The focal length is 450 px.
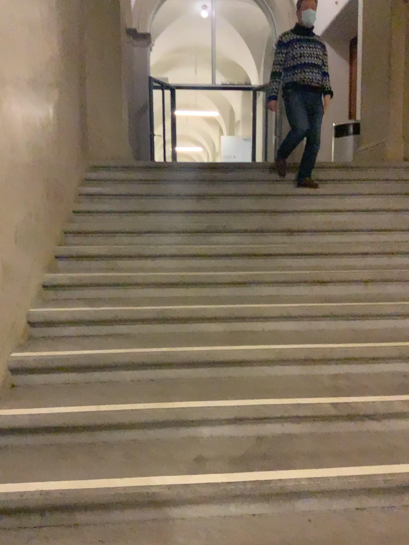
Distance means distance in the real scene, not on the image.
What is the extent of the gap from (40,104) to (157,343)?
1646 mm

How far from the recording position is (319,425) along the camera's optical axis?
201 centimetres

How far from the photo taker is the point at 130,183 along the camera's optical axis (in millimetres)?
4258

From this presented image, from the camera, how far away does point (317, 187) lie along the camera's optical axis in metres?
4.25

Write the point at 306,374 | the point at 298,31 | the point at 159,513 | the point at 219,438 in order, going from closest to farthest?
the point at 159,513 → the point at 219,438 → the point at 306,374 → the point at 298,31

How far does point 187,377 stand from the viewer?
2.24 m

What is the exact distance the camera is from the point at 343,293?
9.19 feet

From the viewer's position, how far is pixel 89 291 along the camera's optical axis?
2.79 metres

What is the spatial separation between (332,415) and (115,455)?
3.19ft

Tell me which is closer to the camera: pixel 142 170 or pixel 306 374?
pixel 306 374

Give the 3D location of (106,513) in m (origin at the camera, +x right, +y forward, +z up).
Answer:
(-0.36, 1.66, -0.91)

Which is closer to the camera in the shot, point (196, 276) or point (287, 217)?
point (196, 276)

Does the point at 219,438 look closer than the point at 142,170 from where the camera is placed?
Yes

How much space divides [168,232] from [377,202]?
186 cm

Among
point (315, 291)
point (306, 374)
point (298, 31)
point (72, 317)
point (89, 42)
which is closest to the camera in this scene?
point (306, 374)

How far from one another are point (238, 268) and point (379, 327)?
3.17ft

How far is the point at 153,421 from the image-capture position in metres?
1.99

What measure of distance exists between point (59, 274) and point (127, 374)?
99 centimetres

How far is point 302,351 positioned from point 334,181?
2.53 metres

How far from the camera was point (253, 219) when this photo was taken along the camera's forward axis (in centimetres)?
362

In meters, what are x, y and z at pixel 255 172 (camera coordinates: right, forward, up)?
(0.53, 4.61, 0.96)

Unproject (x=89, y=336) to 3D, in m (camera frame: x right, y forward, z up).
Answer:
(-0.62, 2.45, -0.38)

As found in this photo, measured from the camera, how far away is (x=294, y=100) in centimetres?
412
